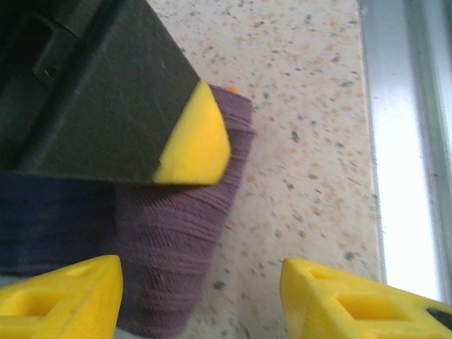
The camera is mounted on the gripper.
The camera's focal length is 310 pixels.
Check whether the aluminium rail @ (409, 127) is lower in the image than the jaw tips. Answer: no
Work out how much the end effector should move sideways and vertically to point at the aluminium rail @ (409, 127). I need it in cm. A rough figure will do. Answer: right: 9 cm and up: 3 cm
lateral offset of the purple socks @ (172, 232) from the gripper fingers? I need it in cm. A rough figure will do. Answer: left: 1 cm
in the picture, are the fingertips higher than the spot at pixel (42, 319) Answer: yes
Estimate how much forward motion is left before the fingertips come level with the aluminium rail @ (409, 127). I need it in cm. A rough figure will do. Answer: ~5 cm
